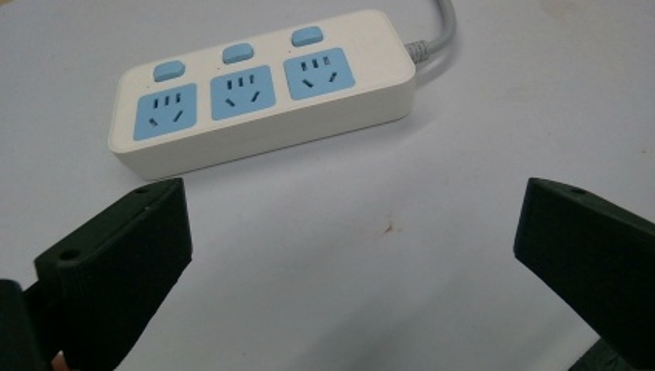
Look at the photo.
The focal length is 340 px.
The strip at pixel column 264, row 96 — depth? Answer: 18 cm.
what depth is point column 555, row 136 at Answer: 18 cm.
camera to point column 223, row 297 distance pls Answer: 16 cm.
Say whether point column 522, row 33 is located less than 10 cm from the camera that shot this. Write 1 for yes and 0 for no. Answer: 0
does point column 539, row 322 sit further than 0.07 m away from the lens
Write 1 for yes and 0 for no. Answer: 1
